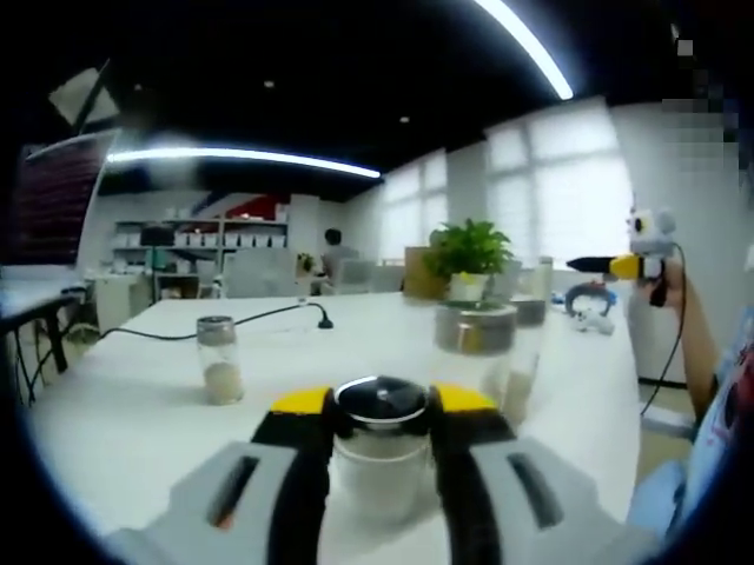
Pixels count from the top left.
With axes x forward, y right, z down, give the vector in cm that goes from the camera to the seasoning bottle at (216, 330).
[20.1, -16.7, 5.1]

Give me the signed offset of the potted plant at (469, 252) from the camera along each of the axes x forward, y right, z down, in cm.
[95.7, 34.9, -11.0]

